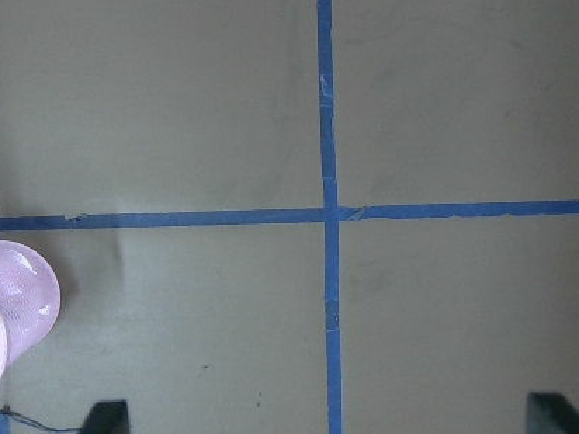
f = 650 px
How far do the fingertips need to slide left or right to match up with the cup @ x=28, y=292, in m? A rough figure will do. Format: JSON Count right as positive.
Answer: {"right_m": -0.18}
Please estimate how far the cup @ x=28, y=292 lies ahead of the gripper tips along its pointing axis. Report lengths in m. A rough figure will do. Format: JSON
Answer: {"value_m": 0.27}
